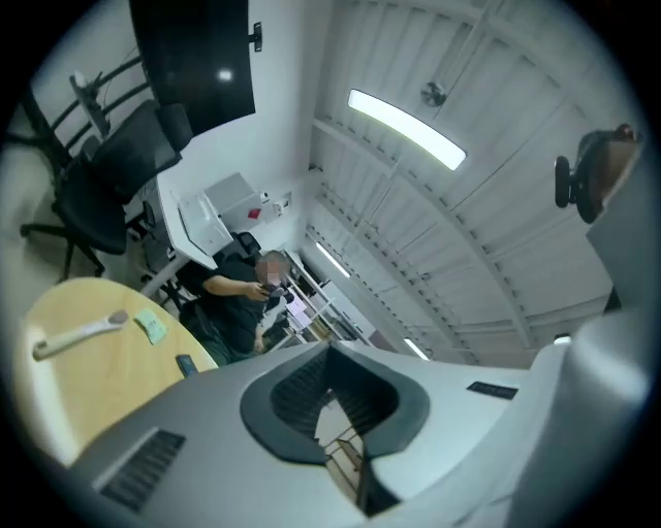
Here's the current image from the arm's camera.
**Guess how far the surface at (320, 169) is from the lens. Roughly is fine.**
348 centimeters.

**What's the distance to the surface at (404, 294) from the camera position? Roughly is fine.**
393 centimeters.

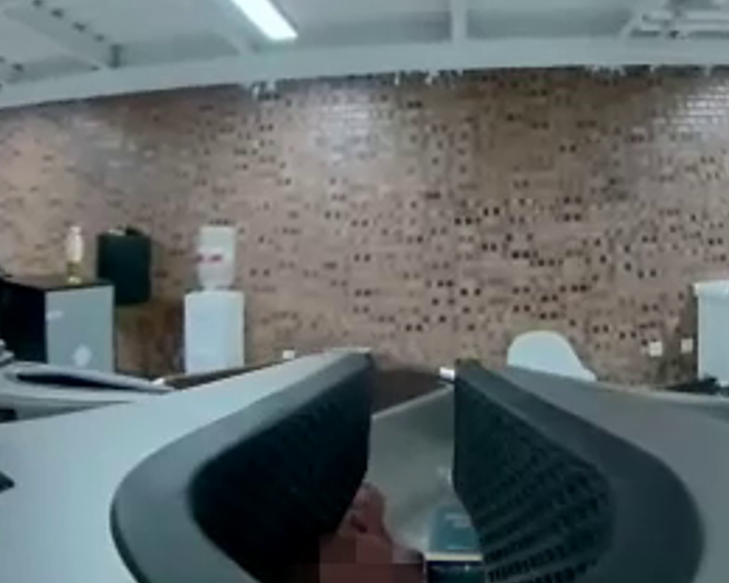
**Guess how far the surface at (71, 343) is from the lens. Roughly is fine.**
190 centimeters.

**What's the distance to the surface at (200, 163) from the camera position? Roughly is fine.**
398 centimeters.

